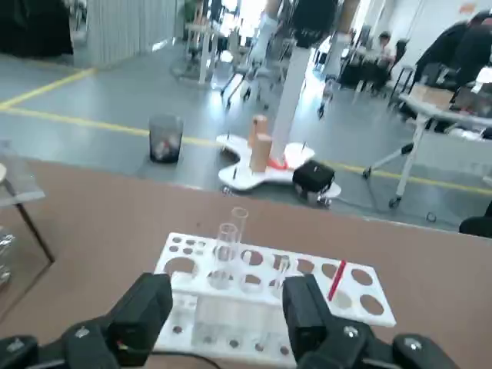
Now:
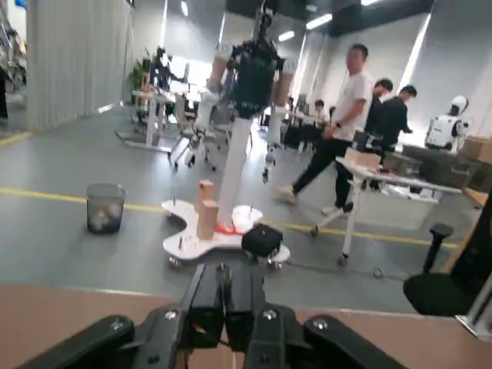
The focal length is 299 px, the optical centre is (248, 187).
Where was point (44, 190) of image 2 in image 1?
[110, 122]
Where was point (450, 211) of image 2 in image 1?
out of view
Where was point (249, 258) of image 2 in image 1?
[299, 193]
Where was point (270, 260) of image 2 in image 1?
[320, 197]
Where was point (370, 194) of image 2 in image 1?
[435, 135]
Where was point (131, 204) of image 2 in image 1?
[188, 137]
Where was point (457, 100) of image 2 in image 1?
out of view
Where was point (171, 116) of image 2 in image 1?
[223, 53]
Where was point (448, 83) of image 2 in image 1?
out of view
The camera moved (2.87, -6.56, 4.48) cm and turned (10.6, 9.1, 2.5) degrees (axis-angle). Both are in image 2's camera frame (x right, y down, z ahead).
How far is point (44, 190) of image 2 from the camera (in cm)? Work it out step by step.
Same point in image 1: (110, 122)
Lens distortion: small
Corrected for the turn = (110, 122) rotated by (-10.6, -9.1, -2.5) degrees = (49, 183)
Disparity in y = 183 − 190 = -7 px, too small to triangulate
Depth ≈ 239.7 cm
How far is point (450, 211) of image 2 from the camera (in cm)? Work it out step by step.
Same point in image 1: out of view, so can't triangulate
Depth ≈ 254.4 cm
